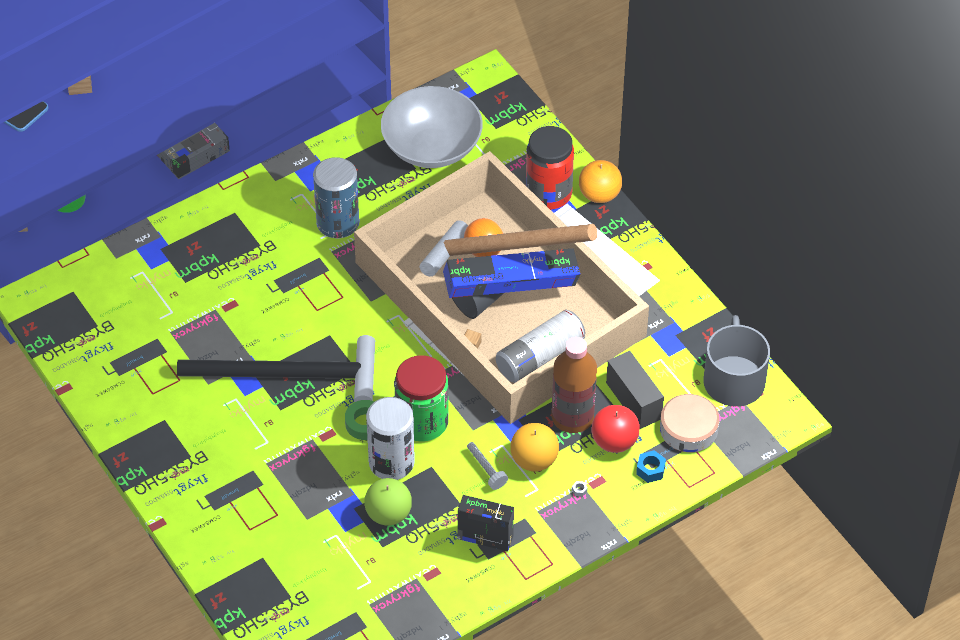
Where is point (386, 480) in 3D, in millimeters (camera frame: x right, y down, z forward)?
(-132, 227, 3859)

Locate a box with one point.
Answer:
(485, 523)

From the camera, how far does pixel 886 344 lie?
4334mm

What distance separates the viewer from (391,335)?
408.4 cm

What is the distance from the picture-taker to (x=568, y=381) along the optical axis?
3881 mm

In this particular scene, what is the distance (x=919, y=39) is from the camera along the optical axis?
12.581ft

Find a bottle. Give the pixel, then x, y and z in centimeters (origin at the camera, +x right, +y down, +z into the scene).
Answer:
(574, 387), at (13.5, 9.6, 388.7)

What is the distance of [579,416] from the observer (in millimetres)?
3946

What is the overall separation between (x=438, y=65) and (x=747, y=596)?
135.1cm

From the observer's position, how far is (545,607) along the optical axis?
185.55 inches

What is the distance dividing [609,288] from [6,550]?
132.0 centimetres

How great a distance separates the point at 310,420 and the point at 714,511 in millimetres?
1088

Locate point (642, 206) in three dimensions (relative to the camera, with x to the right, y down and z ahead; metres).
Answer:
(0.292, -0.204, 4.906)

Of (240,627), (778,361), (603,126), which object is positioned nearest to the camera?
(240,627)

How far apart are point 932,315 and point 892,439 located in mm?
366

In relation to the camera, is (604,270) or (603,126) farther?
(603,126)

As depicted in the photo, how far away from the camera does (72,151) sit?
4.943 meters

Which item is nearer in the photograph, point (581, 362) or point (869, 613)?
point (581, 362)

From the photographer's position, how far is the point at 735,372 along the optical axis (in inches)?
159.06
